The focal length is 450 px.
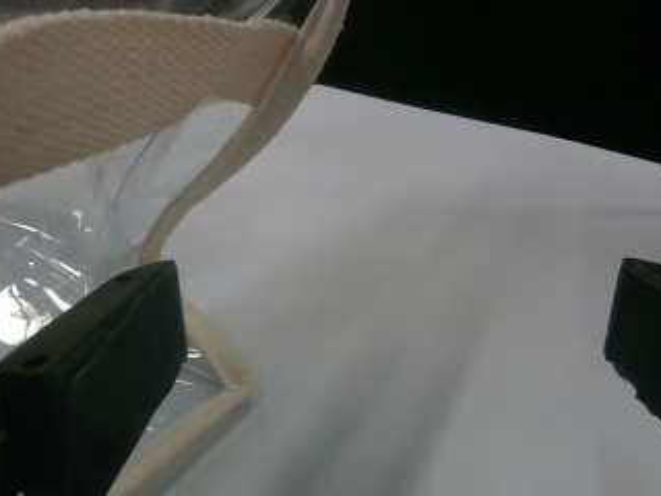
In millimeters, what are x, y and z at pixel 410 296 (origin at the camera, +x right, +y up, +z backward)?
(44, -27, -247)

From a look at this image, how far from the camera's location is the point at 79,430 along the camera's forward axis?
0.059 metres

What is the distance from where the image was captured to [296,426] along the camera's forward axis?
6.62 inches

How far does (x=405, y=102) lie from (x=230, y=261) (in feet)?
1.629

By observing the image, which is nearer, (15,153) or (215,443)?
(15,153)

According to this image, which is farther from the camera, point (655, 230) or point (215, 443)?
point (655, 230)

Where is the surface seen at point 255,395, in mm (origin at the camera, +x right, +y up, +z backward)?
(-30, -59, -179)

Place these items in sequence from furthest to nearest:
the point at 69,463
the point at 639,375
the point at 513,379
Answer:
the point at 513,379 → the point at 639,375 → the point at 69,463

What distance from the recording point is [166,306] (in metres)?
0.083

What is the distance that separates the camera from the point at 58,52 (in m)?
0.064

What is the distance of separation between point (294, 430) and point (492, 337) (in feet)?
0.372

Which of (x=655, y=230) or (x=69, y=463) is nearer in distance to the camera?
(x=69, y=463)

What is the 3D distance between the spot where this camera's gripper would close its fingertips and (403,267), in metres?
0.161

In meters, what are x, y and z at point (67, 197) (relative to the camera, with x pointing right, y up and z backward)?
(-0.174, 0.034, -0.303)

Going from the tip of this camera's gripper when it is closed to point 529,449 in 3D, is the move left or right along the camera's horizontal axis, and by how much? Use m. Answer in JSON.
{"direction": "right", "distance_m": 0.062}

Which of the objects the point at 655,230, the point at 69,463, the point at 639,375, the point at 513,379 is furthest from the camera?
the point at 655,230

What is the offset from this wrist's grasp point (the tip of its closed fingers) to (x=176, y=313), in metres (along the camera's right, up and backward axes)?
(-0.044, -0.005, 0.026)

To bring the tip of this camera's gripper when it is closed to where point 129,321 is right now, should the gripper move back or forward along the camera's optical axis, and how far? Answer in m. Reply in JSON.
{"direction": "back", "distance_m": 0.042}

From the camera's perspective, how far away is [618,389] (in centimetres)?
19.9

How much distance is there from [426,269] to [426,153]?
0.745 ft

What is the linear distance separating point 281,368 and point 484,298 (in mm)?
126

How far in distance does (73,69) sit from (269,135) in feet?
0.220

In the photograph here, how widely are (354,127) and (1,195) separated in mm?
341

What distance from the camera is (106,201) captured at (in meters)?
0.306

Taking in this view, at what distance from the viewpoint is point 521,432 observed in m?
0.175

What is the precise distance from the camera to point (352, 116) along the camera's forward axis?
0.549 meters

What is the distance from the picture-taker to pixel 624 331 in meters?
0.080
